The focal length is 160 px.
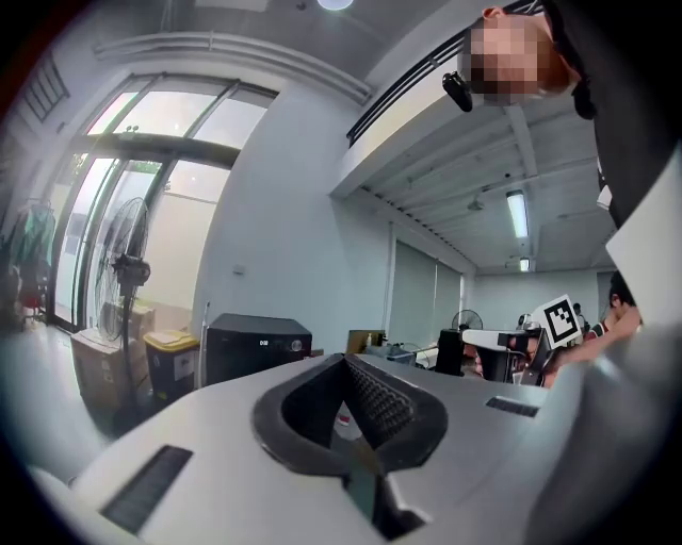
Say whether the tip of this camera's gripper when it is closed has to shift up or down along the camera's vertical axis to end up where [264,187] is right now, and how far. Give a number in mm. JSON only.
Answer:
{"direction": "up", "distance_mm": 1022}

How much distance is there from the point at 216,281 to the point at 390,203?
2575 mm

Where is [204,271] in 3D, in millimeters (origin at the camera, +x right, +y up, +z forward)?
(-1310, 15, 1259)

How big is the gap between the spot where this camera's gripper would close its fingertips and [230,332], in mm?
911

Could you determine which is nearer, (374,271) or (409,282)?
(374,271)

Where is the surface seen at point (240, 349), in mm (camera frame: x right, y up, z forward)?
(-555, -418, 747)

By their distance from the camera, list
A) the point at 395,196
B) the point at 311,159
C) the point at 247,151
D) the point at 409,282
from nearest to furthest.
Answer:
the point at 247,151 < the point at 311,159 < the point at 395,196 < the point at 409,282

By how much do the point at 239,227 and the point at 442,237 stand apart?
3.718 m

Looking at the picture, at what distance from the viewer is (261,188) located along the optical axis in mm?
1568

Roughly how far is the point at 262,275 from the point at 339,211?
1.269 meters

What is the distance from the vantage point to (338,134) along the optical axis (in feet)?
7.070

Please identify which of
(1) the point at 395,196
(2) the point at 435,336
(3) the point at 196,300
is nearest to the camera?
(3) the point at 196,300

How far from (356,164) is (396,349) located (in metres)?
2.386

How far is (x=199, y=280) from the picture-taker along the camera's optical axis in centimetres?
123.4

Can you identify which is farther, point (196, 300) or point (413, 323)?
point (413, 323)

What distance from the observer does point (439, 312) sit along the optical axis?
11.738ft

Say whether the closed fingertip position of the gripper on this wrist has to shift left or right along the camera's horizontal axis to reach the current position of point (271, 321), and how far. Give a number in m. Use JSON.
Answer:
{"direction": "left", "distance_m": 0.575}

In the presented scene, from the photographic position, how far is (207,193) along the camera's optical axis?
5.083 feet

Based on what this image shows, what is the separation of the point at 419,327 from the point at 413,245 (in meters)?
1.711

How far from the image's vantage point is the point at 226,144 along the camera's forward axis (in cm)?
157.2

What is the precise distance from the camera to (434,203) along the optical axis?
85.33 inches

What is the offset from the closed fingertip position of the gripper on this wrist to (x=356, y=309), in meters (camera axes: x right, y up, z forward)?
(0.188, -0.427, 2.013)

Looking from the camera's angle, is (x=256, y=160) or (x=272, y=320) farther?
(x=256, y=160)

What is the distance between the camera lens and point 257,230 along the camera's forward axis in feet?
5.064

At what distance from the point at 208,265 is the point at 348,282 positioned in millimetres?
1602

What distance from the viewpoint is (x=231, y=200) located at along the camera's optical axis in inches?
55.43

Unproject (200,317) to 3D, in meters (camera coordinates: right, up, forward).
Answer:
(-1.338, -0.421, 1.213)
